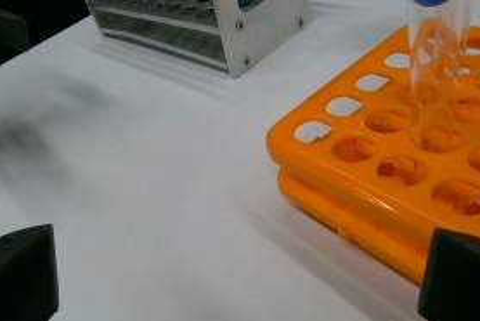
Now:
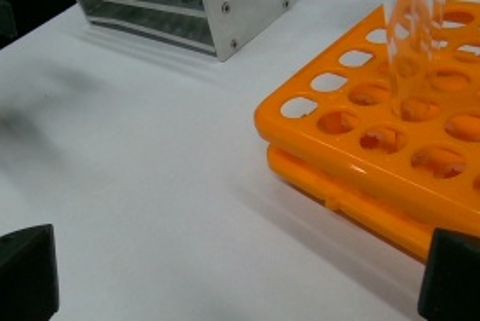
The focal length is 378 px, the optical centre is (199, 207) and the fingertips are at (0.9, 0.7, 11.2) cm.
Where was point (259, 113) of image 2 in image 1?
[271, 135]
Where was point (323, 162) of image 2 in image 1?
[335, 189]
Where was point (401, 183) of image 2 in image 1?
[417, 215]
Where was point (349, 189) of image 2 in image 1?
[362, 219]
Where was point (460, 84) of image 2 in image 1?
out of view
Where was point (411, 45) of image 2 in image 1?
[433, 71]
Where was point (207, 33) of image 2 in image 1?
[219, 50]
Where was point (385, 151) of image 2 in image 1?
[403, 183]
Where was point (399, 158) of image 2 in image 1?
[419, 191]
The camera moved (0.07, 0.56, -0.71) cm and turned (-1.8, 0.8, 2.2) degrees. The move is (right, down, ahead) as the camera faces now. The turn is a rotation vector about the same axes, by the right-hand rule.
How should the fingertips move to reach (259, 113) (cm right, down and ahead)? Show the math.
Match in image 1: (271, 135)
Lens distortion: small
With the camera's turn undone = (271, 135) rotated by (1.8, -0.8, -2.2) degrees = (263, 120)
Shift in y = 120 - 113 = 7 px, too small to triangulate
Depth ~ 18.9 cm
Right of the camera = (x - centre x) * depth / focal length = (259 - 199) * 18.9 / 378 = 3.0 cm
Down from the camera = (y - centre y) * depth / focal length = (113 - 207) * 18.9 / 378 = -4.7 cm
Offset = (right, down, depth) - fingertips = (3.0, -4.7, 18.9) - (0.9, 0.7, 11.2) = (2.1, -5.4, 7.7) cm
Between the fingers? no
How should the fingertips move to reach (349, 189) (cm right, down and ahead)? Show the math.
Match in image 1: (362, 219)
Lens distortion: small
With the camera's turn undone = (362, 219) rotated by (1.8, -0.8, -2.2) degrees = (356, 201)
Shift in y = 201 - 189 = 12 px
Pixels from centre = 201 - 207 = -6 px
Depth = (focal length * move down - pixels from centre * move ahead) / shift = (378 * 0.56 - (-6) * (-0.71)) / 12 = (211.68 - 4.26) / 12 = 207.42 / 12 = 17.3 cm
Right of the camera = (x - centre x) * depth / focal length = (349 - 199) * 17.3 / 378 = 6.9 cm
Down from the camera = (y - centre y) * depth / focal length = (189 - 207) * 17.3 / 378 = -0.8 cm
Offset = (right, down, depth) - fingertips = (6.9, -0.8, 17.3) - (0.9, 0.7, 11.2) = (6.0, -1.5, 6.1) cm
Between the fingers? no
